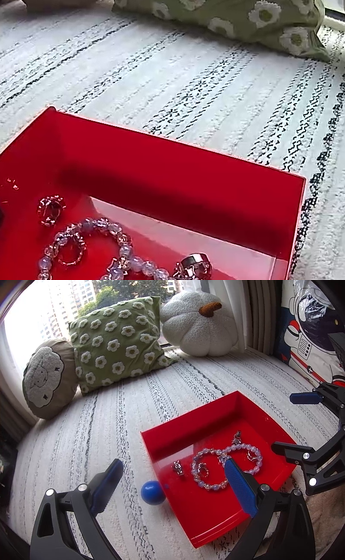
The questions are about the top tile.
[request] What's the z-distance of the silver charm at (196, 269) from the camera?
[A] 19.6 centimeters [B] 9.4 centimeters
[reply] [A]
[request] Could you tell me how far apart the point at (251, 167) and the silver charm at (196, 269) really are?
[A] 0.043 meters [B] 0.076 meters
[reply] [B]
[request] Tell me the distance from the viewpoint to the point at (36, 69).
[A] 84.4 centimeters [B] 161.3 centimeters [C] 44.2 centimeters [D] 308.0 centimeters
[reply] [C]
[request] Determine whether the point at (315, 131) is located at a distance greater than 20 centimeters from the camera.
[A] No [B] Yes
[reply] [B]
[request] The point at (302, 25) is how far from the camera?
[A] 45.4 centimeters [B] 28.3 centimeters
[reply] [A]
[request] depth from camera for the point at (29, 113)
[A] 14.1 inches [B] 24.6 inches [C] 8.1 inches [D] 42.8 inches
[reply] [A]
